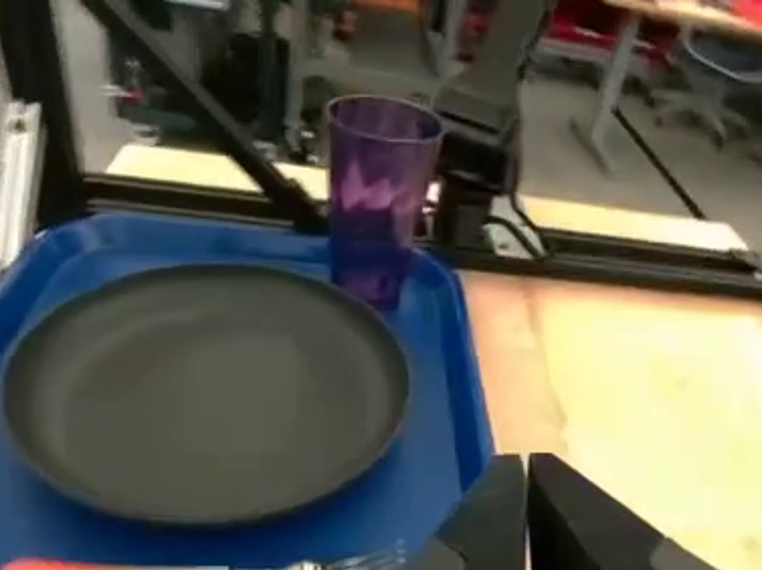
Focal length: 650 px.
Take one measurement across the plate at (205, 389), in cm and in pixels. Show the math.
True size ≈ 23.4 cm
Edges: (3, 395), (407, 395)
Size in the image = 407 - 3 = 404 px
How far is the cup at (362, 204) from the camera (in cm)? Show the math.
True size ≈ 7.2 cm
Edges: (328, 204), (423, 204)
Size in the image = 423 - 328 = 95 px
Depth = focal length × true size / size in the image = 650 × 7.2 / 95 = 49.3 cm
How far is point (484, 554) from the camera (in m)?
0.069
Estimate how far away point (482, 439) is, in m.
0.431
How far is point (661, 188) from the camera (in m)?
3.057
